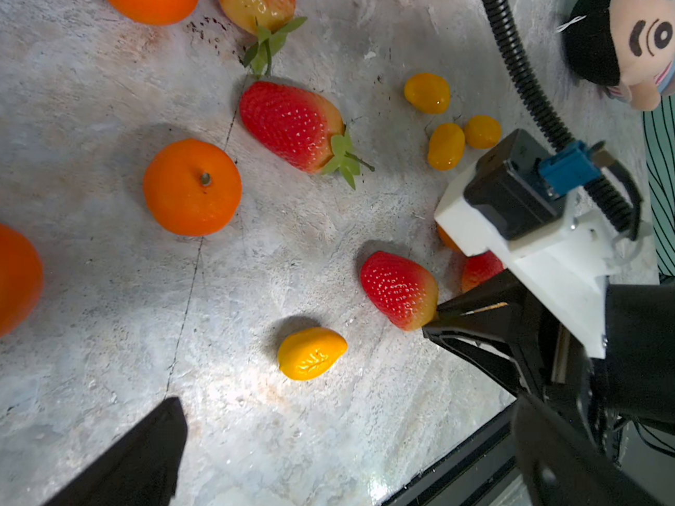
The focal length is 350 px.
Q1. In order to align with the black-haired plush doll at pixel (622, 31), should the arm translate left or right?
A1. My answer: right.

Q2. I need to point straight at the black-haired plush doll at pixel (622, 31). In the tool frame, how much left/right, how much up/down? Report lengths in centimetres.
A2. The gripper should go 27.3 cm right and 8.0 cm up.

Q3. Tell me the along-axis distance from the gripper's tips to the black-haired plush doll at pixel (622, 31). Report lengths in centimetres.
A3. Looks like 32.5 cm.

